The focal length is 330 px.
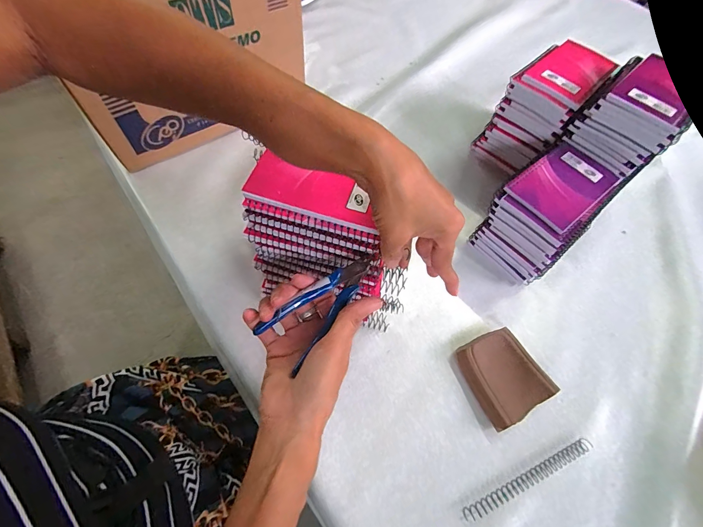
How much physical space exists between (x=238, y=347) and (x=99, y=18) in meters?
0.297

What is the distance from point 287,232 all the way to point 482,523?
1.083ft

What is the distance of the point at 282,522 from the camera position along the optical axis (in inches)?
9.53

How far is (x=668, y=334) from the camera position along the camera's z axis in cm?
42.5

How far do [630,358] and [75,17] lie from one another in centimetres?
59.8

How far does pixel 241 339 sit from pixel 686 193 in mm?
714

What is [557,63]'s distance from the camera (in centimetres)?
45.8

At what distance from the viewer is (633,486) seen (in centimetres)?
34.2

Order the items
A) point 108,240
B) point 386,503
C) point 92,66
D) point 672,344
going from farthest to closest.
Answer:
point 108,240 → point 672,344 → point 386,503 → point 92,66

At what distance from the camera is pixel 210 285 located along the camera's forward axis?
0.415m

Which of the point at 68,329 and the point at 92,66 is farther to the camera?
the point at 68,329

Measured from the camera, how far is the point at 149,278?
133.5 centimetres

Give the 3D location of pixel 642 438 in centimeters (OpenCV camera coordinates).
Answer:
(31.6, 19.0, 36.4)

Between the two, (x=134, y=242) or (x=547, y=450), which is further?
(x=134, y=242)

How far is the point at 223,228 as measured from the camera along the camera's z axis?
0.450 metres

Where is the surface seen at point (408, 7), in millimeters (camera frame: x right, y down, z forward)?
(137, -612, 800)

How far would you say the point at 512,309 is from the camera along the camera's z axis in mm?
434

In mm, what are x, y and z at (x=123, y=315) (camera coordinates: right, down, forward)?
(-852, 194, 1253)

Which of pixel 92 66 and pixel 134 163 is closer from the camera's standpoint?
pixel 92 66

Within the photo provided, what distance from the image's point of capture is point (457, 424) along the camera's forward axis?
36.0 centimetres

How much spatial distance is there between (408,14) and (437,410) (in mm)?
849

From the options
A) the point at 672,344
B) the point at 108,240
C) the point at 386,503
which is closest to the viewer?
the point at 386,503

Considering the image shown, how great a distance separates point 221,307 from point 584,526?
1.438 ft
